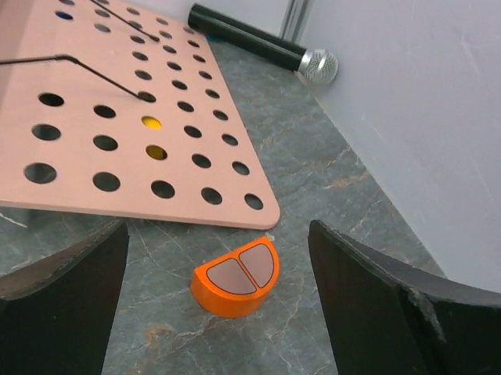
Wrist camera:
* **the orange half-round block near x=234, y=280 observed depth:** 231 mm
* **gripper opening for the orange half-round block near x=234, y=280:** 45 mm
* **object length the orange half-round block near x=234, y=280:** 64 mm
